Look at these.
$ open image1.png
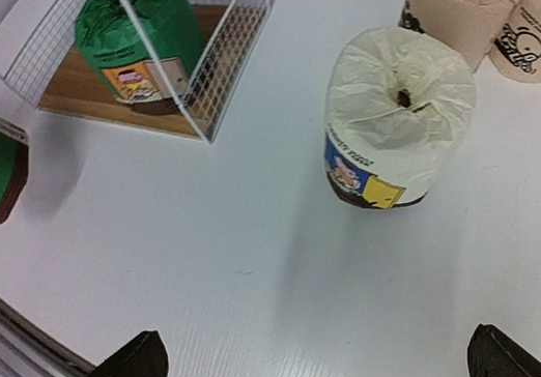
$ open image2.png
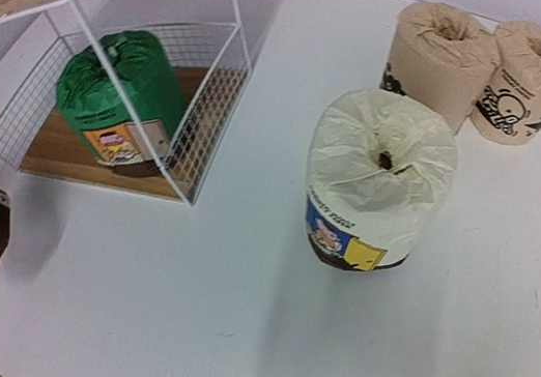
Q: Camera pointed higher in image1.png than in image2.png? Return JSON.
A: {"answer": "no"}
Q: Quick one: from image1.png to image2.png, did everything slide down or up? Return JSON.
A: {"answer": "down"}
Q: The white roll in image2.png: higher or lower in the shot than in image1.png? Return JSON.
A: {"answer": "lower"}
